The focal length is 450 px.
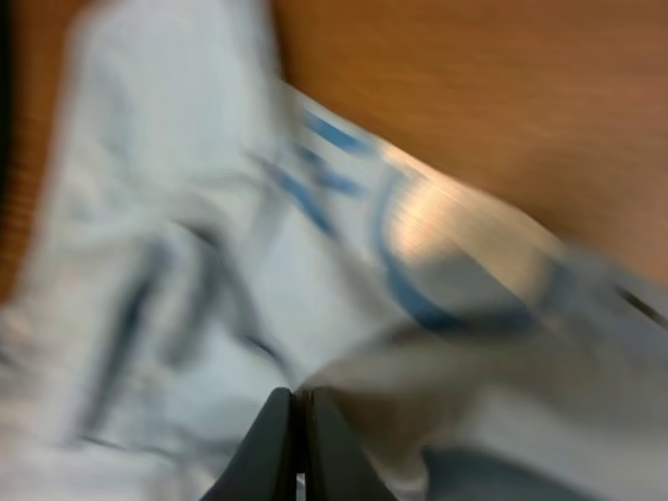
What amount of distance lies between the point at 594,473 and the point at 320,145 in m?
0.13

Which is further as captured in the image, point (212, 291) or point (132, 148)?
point (132, 148)

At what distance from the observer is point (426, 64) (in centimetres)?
15.9

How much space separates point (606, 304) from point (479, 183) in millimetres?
51

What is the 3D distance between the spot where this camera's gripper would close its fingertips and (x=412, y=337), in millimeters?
62

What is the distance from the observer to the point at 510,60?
149mm

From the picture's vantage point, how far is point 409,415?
14.3cm

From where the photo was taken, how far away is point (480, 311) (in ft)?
0.47

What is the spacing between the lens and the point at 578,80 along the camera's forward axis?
14.1 centimetres

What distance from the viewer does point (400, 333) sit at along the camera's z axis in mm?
149

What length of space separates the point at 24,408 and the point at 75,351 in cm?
6.0

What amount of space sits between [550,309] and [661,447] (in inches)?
1.65

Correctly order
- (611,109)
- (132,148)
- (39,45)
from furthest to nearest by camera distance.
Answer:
(39,45) > (132,148) > (611,109)

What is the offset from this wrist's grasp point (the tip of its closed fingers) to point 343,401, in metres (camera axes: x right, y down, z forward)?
(0.010, 0.016, 0.057)

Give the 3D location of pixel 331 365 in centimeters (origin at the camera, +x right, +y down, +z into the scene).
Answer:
(-0.1, 3.9, 15.5)

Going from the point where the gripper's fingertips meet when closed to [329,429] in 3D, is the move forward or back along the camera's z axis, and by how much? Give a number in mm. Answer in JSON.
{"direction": "back", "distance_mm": 22}

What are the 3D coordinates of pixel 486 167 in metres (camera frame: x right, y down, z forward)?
(0.049, -0.027, 0.150)

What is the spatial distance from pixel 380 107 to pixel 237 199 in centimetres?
6.2

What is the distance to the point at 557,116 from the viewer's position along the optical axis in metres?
0.14

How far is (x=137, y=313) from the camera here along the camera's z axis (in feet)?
0.51

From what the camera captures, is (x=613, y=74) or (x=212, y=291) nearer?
(x=613, y=74)

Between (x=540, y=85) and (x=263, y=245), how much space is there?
0.343 feet

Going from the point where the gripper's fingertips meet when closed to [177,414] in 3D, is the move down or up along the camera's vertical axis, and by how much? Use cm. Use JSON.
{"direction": "down", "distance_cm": 2.7}

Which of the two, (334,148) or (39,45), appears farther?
(39,45)

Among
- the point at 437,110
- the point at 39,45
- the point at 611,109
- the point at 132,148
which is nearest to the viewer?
the point at 611,109

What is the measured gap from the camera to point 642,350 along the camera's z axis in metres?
0.13

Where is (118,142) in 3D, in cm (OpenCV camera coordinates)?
(-9.4, -4.7, 18.9)
